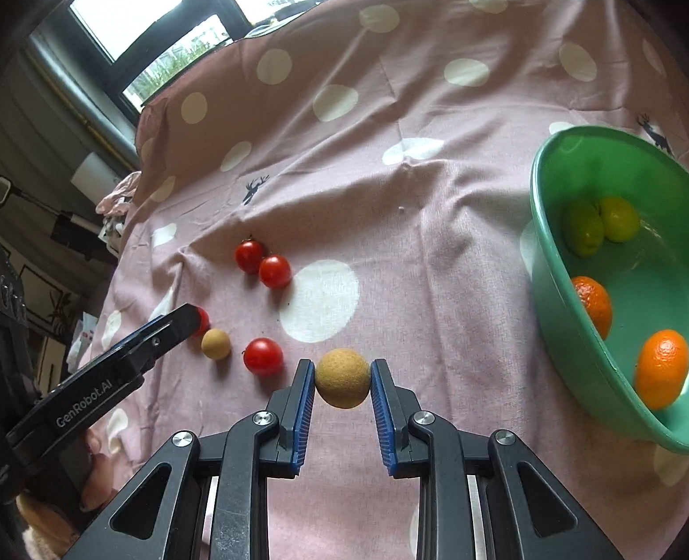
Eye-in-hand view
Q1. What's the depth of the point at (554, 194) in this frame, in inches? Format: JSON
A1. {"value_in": 5.3}

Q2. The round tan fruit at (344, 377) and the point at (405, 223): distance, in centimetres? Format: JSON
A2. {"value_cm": 13.6}

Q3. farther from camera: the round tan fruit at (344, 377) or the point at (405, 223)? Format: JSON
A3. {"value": "point at (405, 223)"}

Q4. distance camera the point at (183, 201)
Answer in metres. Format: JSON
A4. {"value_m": 0.406}

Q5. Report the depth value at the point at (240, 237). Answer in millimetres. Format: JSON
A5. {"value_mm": 253}

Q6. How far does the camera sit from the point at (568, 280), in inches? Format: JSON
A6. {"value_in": 2.9}

